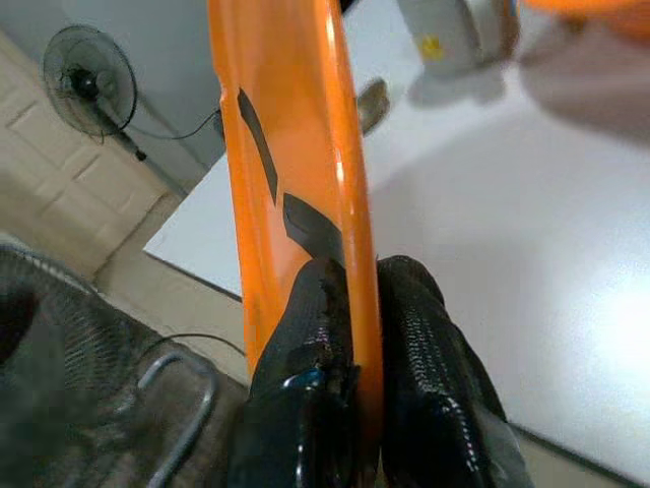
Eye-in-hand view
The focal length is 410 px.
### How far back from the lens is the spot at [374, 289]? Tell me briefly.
Maybe 6.3 cm.

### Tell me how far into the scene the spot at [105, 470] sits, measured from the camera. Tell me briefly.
Estimated at 62.7 cm.

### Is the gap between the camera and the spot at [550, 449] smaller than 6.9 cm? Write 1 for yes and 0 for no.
0

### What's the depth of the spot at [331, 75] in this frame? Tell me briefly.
6.3 cm or so.

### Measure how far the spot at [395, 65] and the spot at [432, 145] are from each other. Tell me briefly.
Around 15.5 cm, point to point.

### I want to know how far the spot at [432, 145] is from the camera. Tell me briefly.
28.7 cm.

